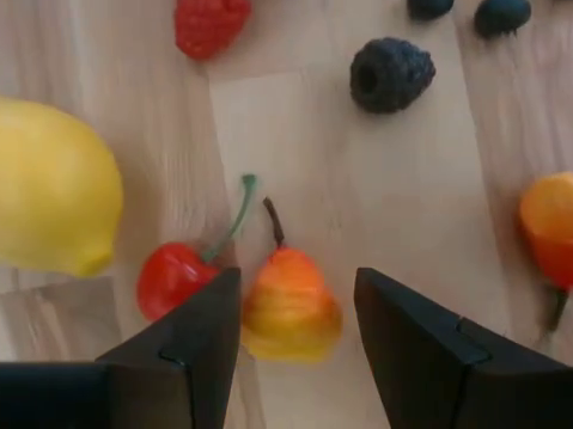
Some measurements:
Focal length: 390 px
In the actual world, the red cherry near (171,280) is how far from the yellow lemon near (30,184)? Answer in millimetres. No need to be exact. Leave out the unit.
44
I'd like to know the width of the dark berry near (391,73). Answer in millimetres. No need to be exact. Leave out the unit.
24
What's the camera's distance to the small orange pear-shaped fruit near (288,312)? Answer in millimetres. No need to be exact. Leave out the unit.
105
